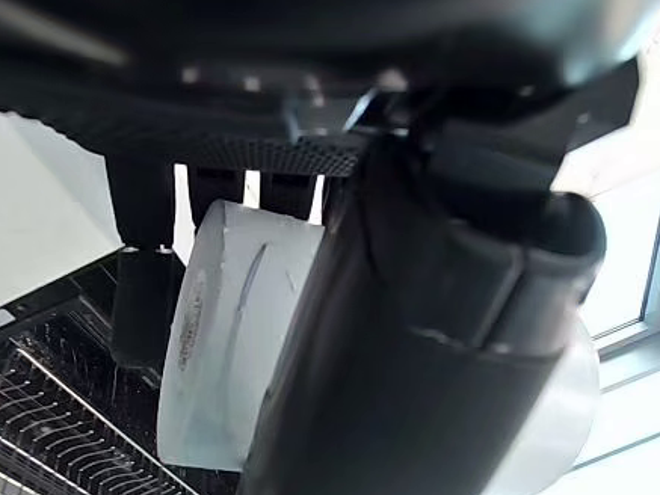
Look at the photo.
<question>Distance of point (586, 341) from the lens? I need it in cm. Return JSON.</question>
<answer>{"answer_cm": 13.1}</answer>
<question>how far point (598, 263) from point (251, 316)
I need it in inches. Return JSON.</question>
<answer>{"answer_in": 2.6}</answer>
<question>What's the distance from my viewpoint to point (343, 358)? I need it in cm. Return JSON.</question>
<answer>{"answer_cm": 5.6}</answer>
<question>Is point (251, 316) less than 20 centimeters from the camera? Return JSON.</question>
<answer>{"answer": true}</answer>
